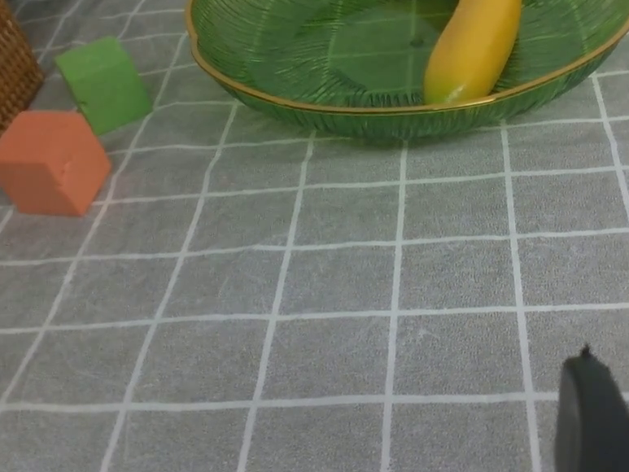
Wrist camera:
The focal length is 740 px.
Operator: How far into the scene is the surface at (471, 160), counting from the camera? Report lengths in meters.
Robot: The surface at (471, 160) sits about 0.345 meters away.
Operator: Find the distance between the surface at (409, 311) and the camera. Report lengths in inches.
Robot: Roughly 11.3 inches from the viewpoint.
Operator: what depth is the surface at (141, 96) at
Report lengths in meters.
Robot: I'd estimate 0.421 meters.
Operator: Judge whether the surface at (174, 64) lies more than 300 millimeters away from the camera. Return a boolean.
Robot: true
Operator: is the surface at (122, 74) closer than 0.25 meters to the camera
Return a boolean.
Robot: false
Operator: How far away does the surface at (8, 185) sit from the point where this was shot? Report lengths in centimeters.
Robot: About 36.7 centimeters from the camera.
